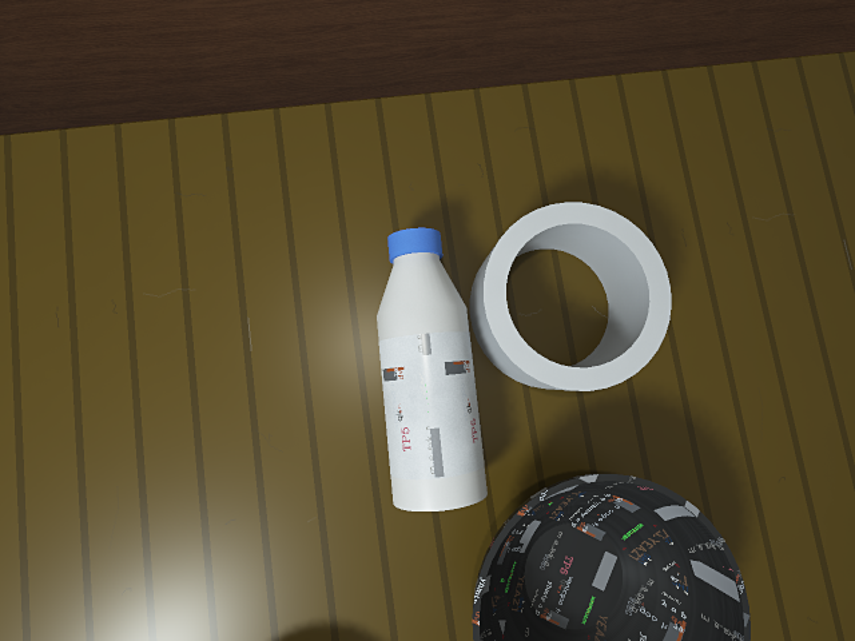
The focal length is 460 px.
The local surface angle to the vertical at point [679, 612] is 38°.
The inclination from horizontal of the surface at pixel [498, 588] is 50°.
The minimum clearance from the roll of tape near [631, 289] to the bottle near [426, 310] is 6mm.
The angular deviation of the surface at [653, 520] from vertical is 36°.
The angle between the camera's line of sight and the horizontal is 82°.
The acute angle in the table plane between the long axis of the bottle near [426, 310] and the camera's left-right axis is 84°.
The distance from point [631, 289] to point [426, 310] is 119mm.
